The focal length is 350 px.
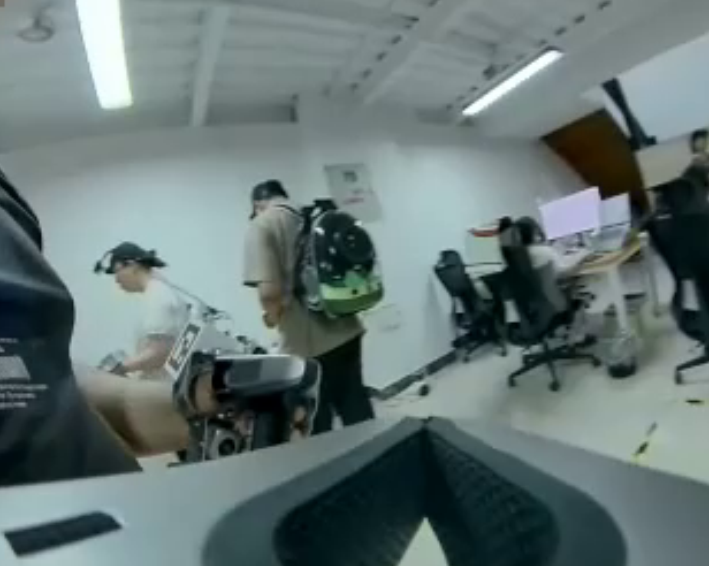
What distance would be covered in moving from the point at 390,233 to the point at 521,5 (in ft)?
7.990

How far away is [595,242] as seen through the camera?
244.5 cm

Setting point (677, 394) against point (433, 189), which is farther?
point (433, 189)

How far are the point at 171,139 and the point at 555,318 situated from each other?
10.762 ft

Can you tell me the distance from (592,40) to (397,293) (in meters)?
3.291

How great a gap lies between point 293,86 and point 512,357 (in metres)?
3.229

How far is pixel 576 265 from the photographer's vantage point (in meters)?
2.161

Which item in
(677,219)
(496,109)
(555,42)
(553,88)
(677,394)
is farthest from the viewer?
(496,109)

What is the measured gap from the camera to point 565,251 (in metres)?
2.725

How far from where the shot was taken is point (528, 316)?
211.6cm

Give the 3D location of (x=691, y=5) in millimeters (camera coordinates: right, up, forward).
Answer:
(3046, 2621, 1691)

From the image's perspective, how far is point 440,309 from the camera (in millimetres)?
3534

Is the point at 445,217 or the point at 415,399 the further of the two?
the point at 445,217

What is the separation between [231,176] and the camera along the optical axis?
113.21 inches

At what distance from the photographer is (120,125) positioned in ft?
8.288

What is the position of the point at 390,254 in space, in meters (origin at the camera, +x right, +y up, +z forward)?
(0.345, 0.282, 3.388)

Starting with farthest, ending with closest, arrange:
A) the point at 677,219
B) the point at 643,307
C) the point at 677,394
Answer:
the point at 643,307
the point at 677,394
the point at 677,219

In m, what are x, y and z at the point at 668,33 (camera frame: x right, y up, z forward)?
(2.986, 2.468, 2.026)

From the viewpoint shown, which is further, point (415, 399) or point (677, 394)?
point (415, 399)

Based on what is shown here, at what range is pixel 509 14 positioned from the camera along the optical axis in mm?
2304

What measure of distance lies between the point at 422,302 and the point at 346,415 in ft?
6.543

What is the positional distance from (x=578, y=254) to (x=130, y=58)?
11.866 feet

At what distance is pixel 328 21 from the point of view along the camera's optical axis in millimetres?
2185
